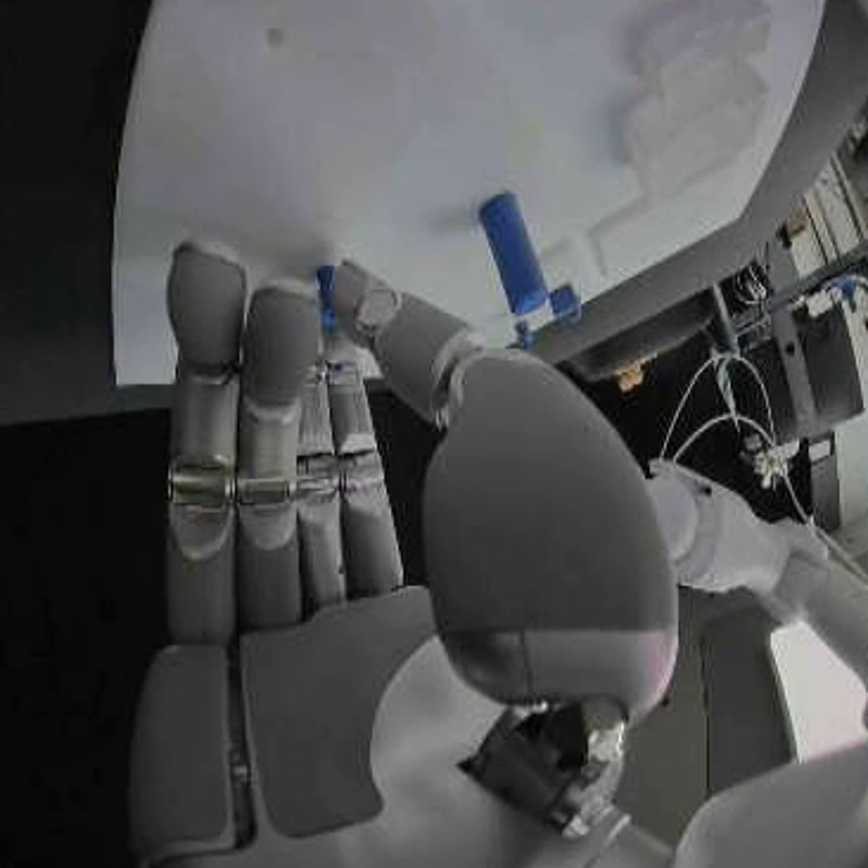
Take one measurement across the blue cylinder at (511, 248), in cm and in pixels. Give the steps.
Physical span ~ 4.1 cm
Opposite edges: (495, 198), (532, 311)
Span in pixels = sqrt((532 - 495)**2 + (311 - 198)**2) = 119 px
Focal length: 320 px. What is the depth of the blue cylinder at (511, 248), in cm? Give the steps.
Distance from the camera = focal length * physical span / span in pixels = 320 * 4.1 / 119 = 11.0 cm
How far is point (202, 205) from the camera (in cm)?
8.3
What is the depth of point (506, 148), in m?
0.104
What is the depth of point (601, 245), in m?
0.190
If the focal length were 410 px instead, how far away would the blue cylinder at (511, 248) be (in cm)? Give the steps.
Distance from the camera = focal length * physical span / span in pixels = 410 * 4.1 / 119 = 14.1 cm
